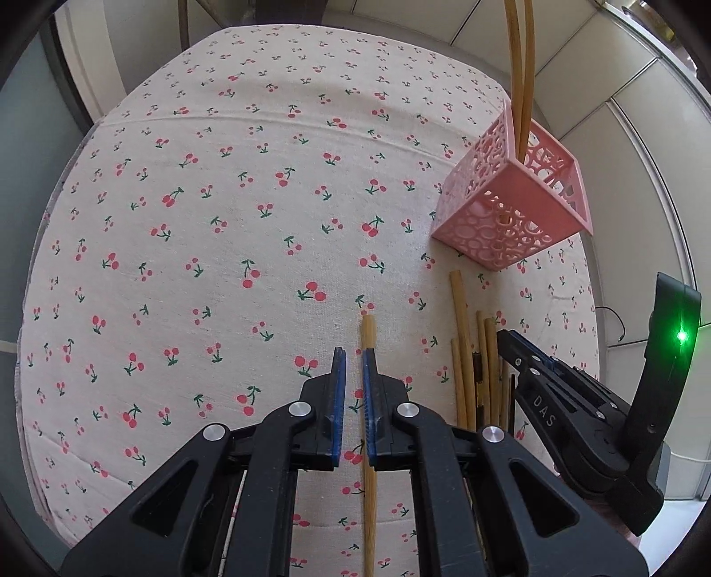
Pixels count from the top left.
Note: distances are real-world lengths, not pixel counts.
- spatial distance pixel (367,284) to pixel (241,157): 137 mm
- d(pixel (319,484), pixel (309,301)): 119 mm
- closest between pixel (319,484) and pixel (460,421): pixel (319,484)
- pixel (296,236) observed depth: 176 mm
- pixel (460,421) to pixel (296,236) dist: 173 mm
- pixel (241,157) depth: 180 mm
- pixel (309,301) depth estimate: 168 mm
